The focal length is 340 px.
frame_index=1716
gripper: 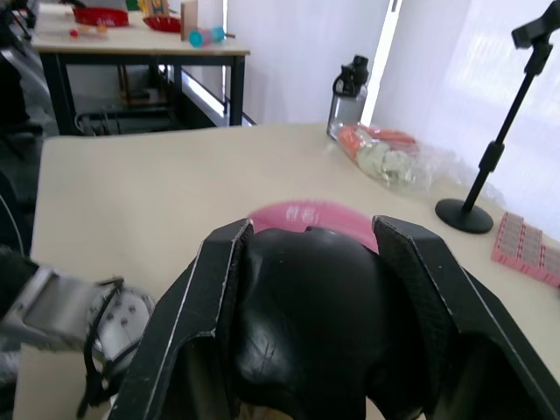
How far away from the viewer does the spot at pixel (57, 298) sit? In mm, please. It's 281 mm away.
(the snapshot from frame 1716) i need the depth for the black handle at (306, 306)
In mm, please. The depth is 66 mm.
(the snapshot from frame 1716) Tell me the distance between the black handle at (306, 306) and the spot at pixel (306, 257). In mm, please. Roughly 12 mm in a straight line.
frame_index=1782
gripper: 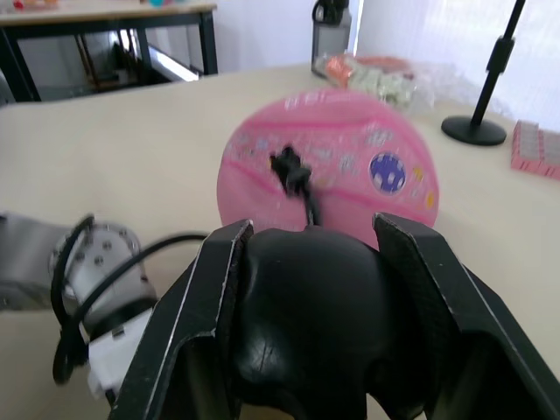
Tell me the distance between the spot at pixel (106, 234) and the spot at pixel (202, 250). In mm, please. 198 mm
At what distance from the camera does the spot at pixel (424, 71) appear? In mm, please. I'd estimate 635 mm.
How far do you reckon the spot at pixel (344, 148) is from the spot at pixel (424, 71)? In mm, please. It's about 509 mm.
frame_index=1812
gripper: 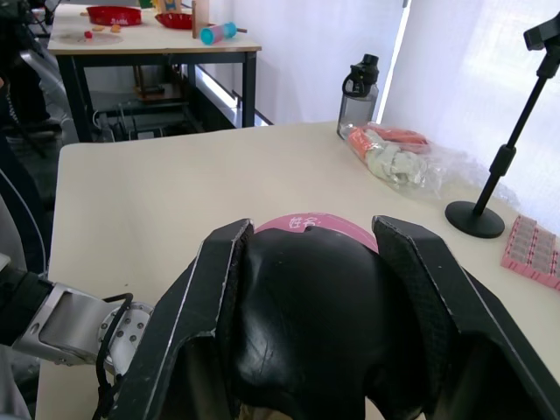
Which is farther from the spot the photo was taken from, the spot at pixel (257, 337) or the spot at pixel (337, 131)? The spot at pixel (337, 131) is deeper.
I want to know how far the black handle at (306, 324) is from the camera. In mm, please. Depth: 65 mm.
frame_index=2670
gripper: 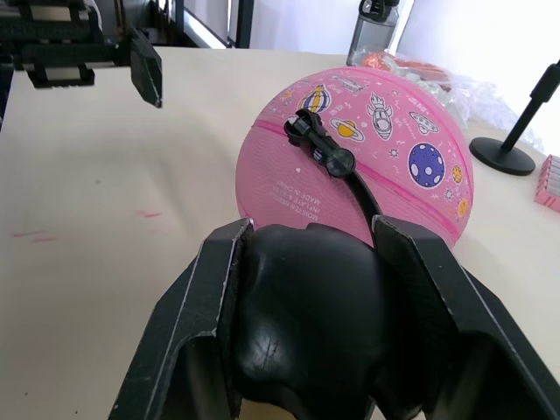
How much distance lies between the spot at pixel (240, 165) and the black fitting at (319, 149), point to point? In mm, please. Somewhere around 80 mm.
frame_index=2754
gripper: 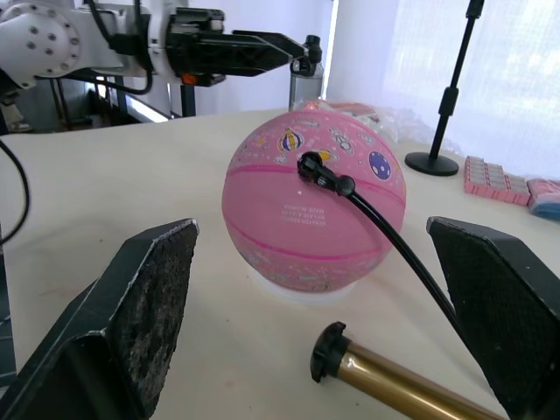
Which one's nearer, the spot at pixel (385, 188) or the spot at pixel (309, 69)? Going with the spot at pixel (385, 188).
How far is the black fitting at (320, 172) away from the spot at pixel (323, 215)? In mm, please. roughly 33 mm
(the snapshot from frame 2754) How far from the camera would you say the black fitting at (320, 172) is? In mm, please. Around 250 mm.
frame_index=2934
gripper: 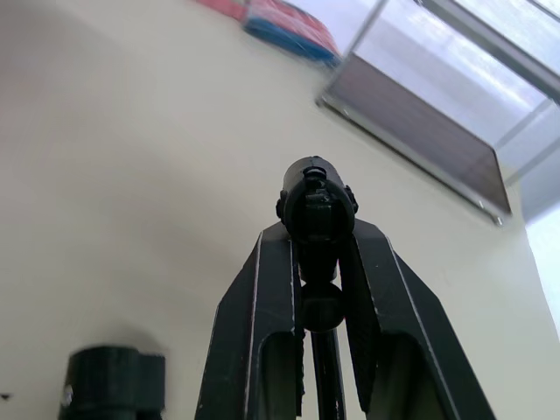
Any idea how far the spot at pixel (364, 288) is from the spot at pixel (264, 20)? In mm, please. Just about 520 mm.
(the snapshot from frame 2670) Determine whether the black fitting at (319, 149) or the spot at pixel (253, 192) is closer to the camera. That's the black fitting at (319, 149).
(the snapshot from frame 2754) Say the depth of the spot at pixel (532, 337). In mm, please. 62 mm from the camera.
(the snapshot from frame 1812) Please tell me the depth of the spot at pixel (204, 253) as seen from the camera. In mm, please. Close to 74 mm.
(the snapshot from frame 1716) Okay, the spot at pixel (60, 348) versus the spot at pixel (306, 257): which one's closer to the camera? The spot at pixel (306, 257) sits closer.
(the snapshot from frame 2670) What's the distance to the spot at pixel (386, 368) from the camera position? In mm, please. Roughly 62 mm.
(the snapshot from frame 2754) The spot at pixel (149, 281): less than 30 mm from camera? Nope
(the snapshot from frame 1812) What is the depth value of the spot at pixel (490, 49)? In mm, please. It's 741 mm away.
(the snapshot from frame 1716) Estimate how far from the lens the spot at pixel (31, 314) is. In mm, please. I'd say 261 mm.
